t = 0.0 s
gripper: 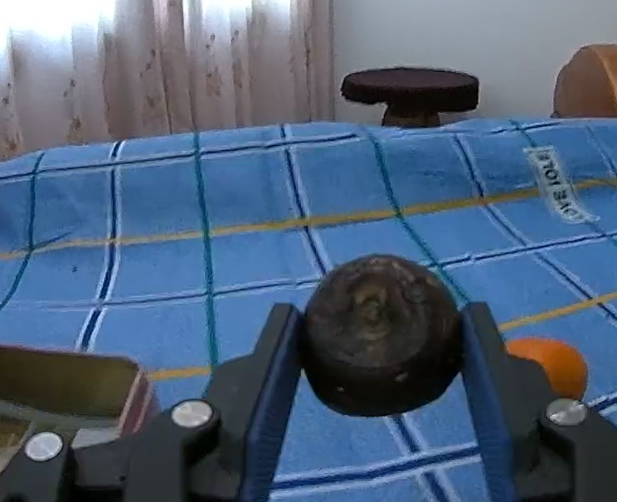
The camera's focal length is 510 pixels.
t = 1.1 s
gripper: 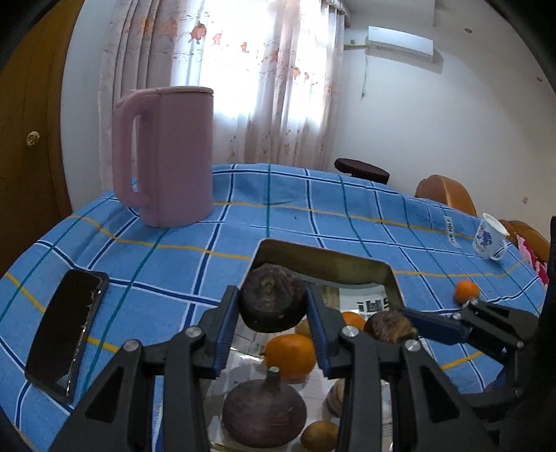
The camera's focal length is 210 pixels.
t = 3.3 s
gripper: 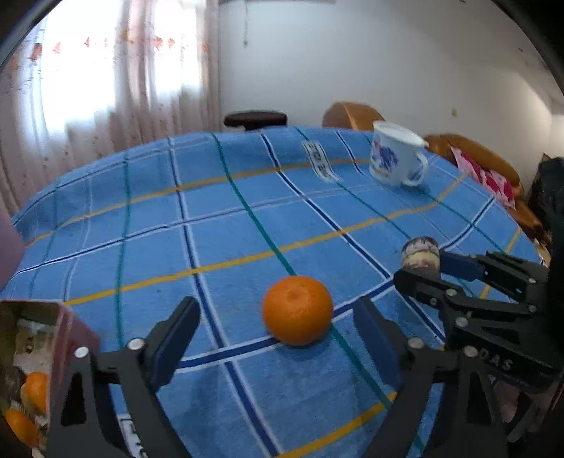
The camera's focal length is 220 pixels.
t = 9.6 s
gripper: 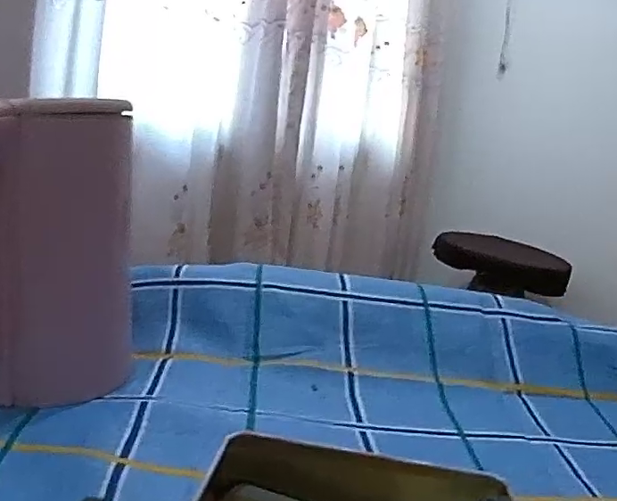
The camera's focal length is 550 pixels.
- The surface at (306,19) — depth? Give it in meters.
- 1.560 m
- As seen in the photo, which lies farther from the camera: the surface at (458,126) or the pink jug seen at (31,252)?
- the surface at (458,126)
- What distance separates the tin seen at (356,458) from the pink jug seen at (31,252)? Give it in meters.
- 0.241 m
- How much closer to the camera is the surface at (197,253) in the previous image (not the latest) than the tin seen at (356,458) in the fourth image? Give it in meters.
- 0.064 m
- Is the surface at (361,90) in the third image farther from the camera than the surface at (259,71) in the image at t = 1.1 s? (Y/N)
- Y
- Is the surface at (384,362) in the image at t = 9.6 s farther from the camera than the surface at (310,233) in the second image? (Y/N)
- Y
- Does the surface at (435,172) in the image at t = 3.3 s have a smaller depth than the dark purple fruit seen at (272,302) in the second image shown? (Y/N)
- N
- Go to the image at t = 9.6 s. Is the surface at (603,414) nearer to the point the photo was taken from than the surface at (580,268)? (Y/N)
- Y
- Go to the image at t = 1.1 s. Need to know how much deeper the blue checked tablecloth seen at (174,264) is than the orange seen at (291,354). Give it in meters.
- 0.106 m
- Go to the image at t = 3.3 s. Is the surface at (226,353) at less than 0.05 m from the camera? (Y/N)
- N
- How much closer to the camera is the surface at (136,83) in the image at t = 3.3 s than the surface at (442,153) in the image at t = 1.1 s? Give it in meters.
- 0.880 m
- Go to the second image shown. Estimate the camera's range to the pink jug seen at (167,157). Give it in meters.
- 0.256 m
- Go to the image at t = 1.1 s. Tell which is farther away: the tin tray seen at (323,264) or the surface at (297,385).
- the tin tray seen at (323,264)
